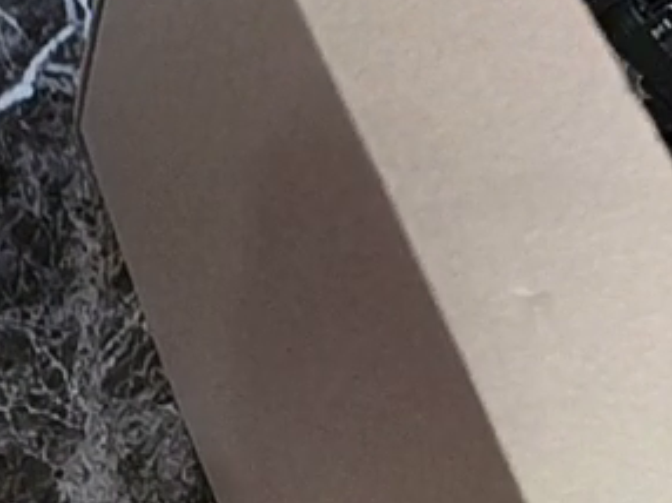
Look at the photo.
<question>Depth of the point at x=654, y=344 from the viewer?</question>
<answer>About 12.8cm.</answer>
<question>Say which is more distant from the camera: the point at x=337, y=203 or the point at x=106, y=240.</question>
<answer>Farther: the point at x=106, y=240</answer>
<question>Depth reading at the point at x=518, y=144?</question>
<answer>Around 13.4cm.</answer>
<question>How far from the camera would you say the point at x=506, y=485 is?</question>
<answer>Depth: 11.8cm.</answer>
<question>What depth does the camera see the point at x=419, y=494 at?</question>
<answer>That's 14.2cm.</answer>
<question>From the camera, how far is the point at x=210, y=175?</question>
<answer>Around 19.1cm.</answer>
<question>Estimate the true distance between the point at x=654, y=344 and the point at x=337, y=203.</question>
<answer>The distance is about 6.0cm.</answer>
